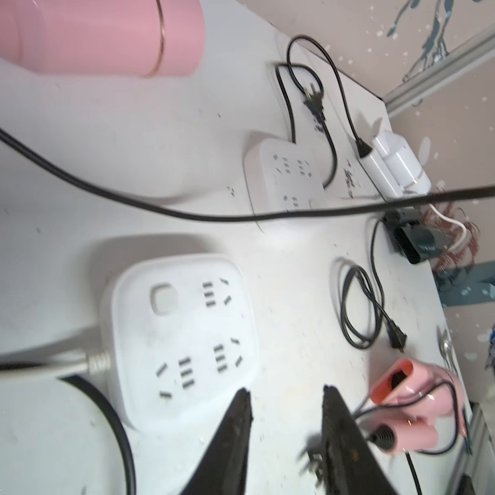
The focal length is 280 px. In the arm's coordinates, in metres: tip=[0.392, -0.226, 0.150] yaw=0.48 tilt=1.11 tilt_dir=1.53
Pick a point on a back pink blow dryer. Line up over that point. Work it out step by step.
Back pink blow dryer: at (404, 430)
Spot straight below the gripper: (162, 389)
Offset right in the image ≈ 0.306 m
Offset up in the image ≈ -0.053 m
Image right, in the arm's axes = (cos(yaw), sin(yaw)) = (cos(0.48), sin(0.48)) = (0.887, 0.462)
Image up, in the arm's axes = (-sin(yaw), cos(yaw)) = (-0.462, 0.887)
Move = offset right × image right + offset up × image up = 0.306 × (0.887, 0.462) + (-0.053) × (-0.462, 0.887) = (0.296, 0.094) m
New position = tip + move = (0.392, -0.226) + (0.296, 0.094) = (0.688, -0.132) m
Length of the move = √(0.296² + 0.094²) = 0.311 m
Lined up before the move (within 0.02 m)? 0.311 ≥ 0.02, so no
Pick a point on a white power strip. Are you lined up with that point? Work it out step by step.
White power strip: at (283, 176)
Spot straight below the gripper: (162, 389)
Offset right in the image ≈ 0.092 m
Offset up in the image ≈ 0.183 m
Image right, in the arm's axes = (cos(yaw), sin(yaw)) = (cos(0.48), sin(0.48)) = (0.887, 0.462)
Image up, in the arm's axes = (-sin(yaw), cos(yaw)) = (-0.462, 0.887)
Move = offset right × image right + offset up × image up = 0.092 × (0.887, 0.462) + 0.183 × (-0.462, 0.887) = (-0.003, 0.205) m
New position = tip + move = (0.392, -0.226) + (-0.003, 0.205) = (0.389, -0.021) m
Length of the move = √((-0.003)² + 0.205²) = 0.205 m
Lined up (within 0.02 m)? 0.205 ≥ 0.02, so no
